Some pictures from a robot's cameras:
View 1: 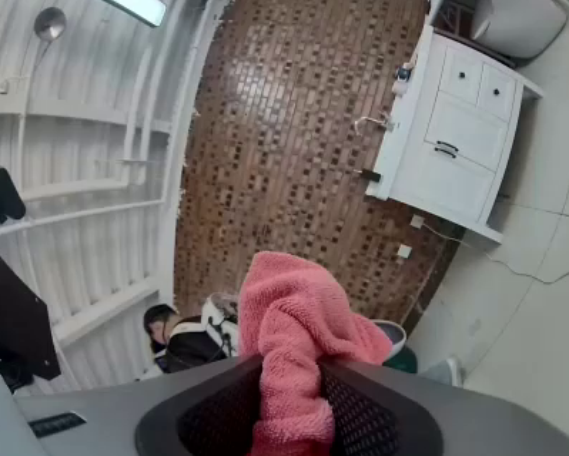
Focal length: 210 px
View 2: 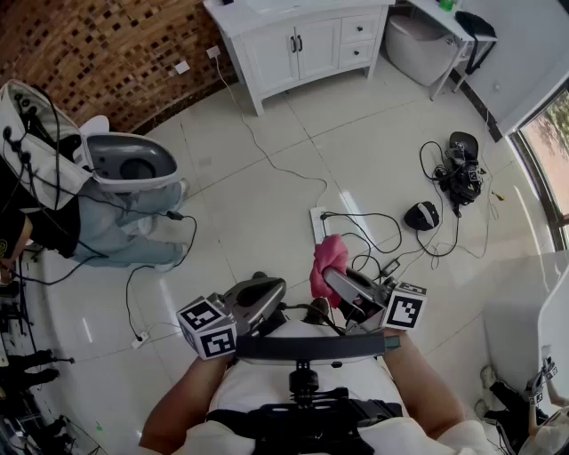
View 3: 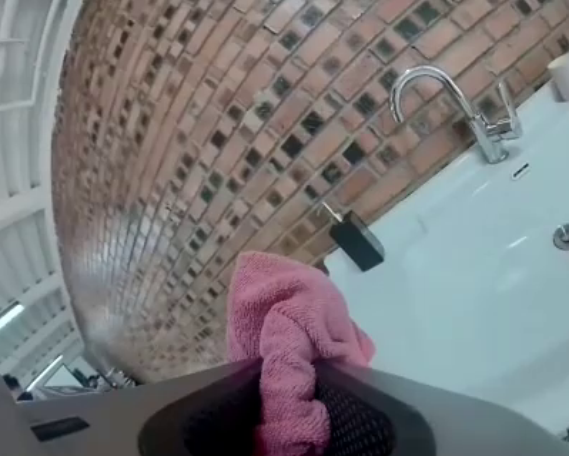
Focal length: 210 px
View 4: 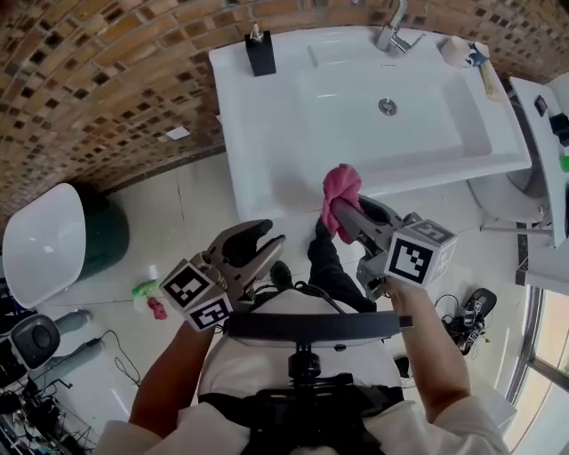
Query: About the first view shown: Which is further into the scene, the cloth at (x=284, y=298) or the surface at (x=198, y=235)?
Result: Between the surface at (x=198, y=235) and the cloth at (x=284, y=298), the one that lies farther from the camera is the surface at (x=198, y=235).
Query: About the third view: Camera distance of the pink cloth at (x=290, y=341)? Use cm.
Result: Along the camera's viewing axis, the pink cloth at (x=290, y=341) is 9 centimetres out.
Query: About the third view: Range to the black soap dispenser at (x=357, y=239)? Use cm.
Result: The black soap dispenser at (x=357, y=239) sits 49 centimetres from the camera.
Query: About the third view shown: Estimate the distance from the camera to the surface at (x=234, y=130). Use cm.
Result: The estimated depth of the surface at (x=234, y=130) from the camera is 61 centimetres.
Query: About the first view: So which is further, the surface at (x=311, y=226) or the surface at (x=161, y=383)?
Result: Given the surface at (x=311, y=226) and the surface at (x=161, y=383), the farther one from the lens is the surface at (x=311, y=226).
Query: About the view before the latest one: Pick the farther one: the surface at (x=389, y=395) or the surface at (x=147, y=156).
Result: Out of the surface at (x=389, y=395) and the surface at (x=147, y=156), the one further from the camera is the surface at (x=147, y=156).
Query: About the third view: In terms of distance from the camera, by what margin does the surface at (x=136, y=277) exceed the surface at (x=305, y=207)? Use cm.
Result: The surface at (x=136, y=277) is farther from the camera than the surface at (x=305, y=207) by 51 centimetres.
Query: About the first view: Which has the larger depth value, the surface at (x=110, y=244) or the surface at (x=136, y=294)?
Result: Looking at the surface at (x=110, y=244) and the surface at (x=136, y=294), the one further back is the surface at (x=136, y=294).
